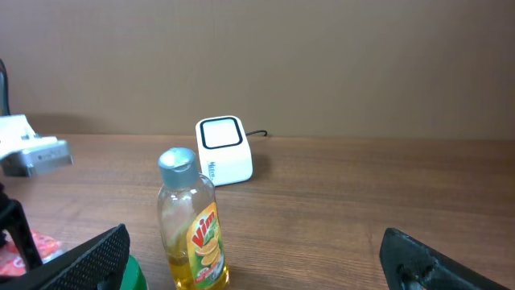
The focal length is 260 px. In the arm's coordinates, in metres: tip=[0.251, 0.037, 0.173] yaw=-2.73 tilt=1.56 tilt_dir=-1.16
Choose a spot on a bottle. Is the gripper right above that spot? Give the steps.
Bottle: at (187, 201)
Going straight down, the gripper lands: below the picture
Offset right in the picture ~ -0.064 m
Offset up in the picture ~ 0.113 m
Picture right, in the arm's axes = (cos(yaw), sin(yaw)) = (cos(-2.73), sin(-2.73)) = (-0.916, -0.400)
Picture up, in the arm's axes = (-sin(yaw), cos(yaw)) = (0.400, -0.916)
Move = offset right * picture right + offset up * picture up = -0.064 * (-0.916, -0.400) + 0.113 * (0.400, -0.916) = (0.104, -0.078) m
Target = tip + move = (0.251, 0.037) + (0.104, -0.078) = (0.355, -0.041) m
Length of the move = sqrt(0.104**2 + (-0.078)**2) = 0.130 m
Lined up (within 0.02 m)? 0.130 >= 0.02, so no
